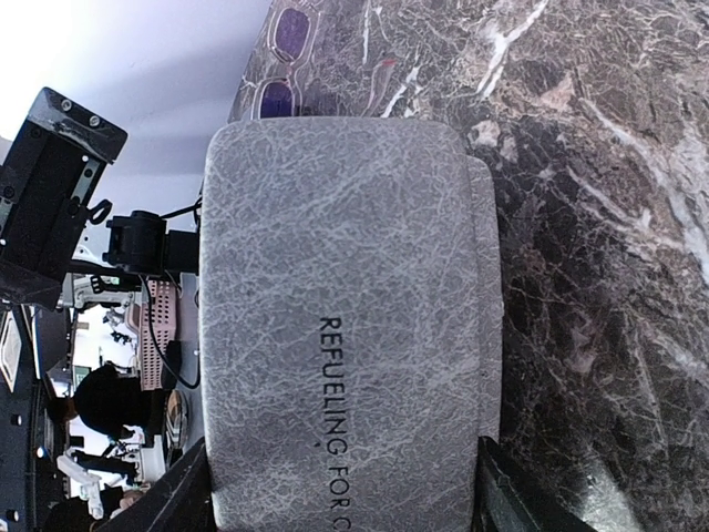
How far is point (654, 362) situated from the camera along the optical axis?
79mm

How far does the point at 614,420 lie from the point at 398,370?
71 millimetres

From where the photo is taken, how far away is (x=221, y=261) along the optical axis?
88 millimetres

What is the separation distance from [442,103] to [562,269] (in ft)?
0.317

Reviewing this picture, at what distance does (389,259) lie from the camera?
88mm

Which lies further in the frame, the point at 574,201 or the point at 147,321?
the point at 147,321

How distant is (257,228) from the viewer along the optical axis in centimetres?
8.9

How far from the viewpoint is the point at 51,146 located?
7.14 inches

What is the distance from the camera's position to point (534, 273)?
4.67 inches

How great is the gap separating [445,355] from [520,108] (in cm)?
10.0

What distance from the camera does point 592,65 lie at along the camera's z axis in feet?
0.323

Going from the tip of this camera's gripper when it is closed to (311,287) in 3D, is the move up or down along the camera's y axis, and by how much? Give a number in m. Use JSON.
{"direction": "up", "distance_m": 0.047}

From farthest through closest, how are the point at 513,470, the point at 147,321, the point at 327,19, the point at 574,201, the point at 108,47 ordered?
the point at 147,321 → the point at 108,47 → the point at 327,19 → the point at 574,201 → the point at 513,470

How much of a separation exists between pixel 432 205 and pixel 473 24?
118 mm

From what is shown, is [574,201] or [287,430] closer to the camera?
[287,430]

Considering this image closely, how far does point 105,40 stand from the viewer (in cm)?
44.0

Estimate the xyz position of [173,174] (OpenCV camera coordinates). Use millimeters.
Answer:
(-339, -183, 688)

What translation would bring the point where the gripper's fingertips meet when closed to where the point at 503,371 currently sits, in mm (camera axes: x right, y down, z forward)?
(57, -14, 32)

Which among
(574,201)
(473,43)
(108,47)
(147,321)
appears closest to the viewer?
(574,201)

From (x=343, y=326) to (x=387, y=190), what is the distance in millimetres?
34

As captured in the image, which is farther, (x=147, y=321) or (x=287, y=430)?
(x=147, y=321)

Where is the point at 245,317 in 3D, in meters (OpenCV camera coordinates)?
(-0.023, 0.012, 0.087)

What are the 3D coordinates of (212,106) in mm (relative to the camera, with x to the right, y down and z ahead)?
(-230, -278, 595)

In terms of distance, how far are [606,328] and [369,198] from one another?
0.264 feet

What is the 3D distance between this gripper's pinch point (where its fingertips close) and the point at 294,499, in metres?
0.019

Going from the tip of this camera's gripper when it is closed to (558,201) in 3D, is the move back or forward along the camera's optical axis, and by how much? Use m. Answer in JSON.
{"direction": "forward", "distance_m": 0.018}

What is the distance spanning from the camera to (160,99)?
55.4cm
